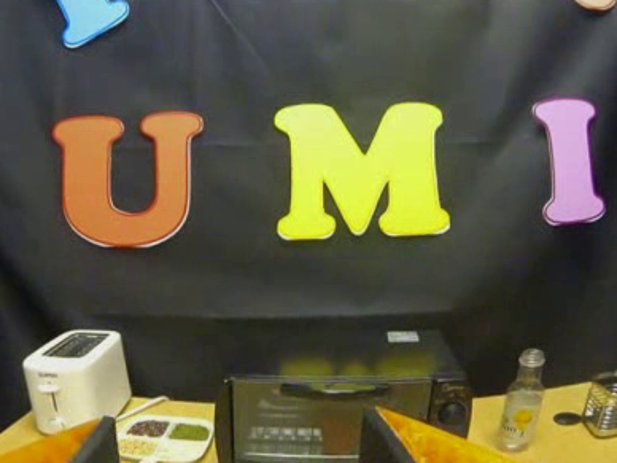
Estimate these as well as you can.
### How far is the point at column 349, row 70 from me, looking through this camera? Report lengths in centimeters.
95.9 cm.

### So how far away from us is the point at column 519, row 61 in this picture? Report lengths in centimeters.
93.2 cm.

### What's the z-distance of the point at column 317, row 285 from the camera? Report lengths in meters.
0.983 m.

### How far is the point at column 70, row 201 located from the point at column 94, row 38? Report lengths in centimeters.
39.6 cm.

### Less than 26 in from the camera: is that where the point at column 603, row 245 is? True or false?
False.

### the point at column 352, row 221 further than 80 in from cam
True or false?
False.

